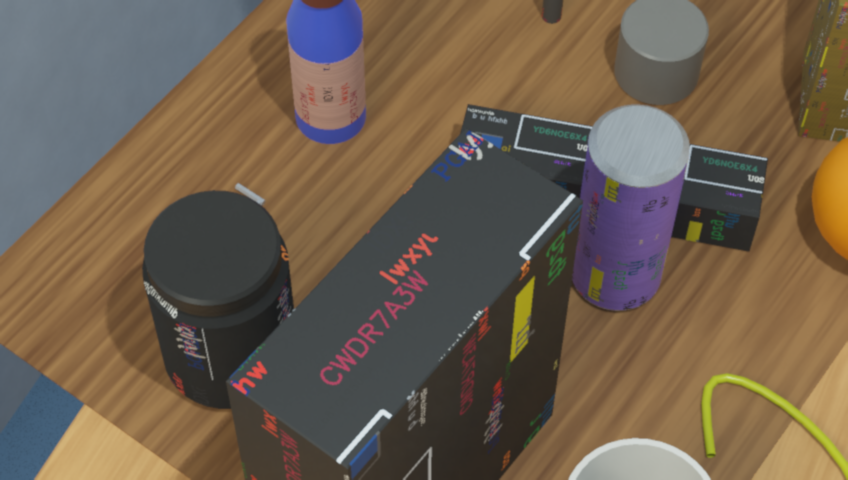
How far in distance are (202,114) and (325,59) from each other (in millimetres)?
118

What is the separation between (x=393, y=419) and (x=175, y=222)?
0.221 meters

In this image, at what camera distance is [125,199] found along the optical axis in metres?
1.054

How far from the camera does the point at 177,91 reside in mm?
1098

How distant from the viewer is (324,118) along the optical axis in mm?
1055

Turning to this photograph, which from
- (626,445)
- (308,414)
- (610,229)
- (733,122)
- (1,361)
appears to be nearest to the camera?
(308,414)

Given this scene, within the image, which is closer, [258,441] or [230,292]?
[258,441]

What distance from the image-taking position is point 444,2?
3.735 feet

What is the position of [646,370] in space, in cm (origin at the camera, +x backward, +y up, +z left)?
(-99.2, -7.4, -12.6)

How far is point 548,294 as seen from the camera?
32.82 inches

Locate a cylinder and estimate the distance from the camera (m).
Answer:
[660, 50], 1.059 m

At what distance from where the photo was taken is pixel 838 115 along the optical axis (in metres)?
1.057

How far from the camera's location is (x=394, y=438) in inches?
29.70

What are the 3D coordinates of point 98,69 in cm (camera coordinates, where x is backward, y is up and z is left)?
(-160.1, 15.6, 29.7)

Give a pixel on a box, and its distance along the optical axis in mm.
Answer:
(422, 335), 757 mm

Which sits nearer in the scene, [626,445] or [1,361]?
[626,445]

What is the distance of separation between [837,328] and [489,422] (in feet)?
0.818

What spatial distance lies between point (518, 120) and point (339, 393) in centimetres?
34.0

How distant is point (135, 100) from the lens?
66.94 inches
